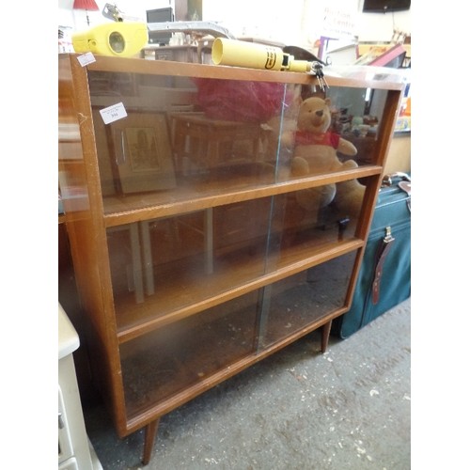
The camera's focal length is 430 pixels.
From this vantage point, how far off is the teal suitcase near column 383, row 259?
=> 5.2 ft.
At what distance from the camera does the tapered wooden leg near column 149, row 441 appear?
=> 3.9 ft.
